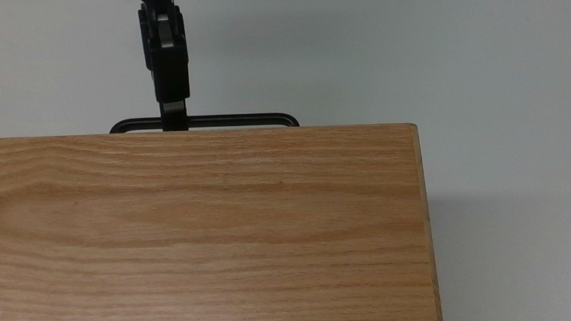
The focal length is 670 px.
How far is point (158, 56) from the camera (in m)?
0.510
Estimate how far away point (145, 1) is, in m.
0.531
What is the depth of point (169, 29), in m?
0.531
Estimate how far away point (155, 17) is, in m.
0.529
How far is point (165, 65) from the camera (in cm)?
52.5
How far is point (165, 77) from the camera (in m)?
0.526
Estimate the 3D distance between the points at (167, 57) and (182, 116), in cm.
7.3
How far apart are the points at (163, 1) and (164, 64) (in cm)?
4.9
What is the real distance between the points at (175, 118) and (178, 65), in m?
0.065
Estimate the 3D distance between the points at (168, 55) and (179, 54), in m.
0.009
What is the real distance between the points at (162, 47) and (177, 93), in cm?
5.0
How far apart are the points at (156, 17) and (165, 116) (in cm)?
9.2
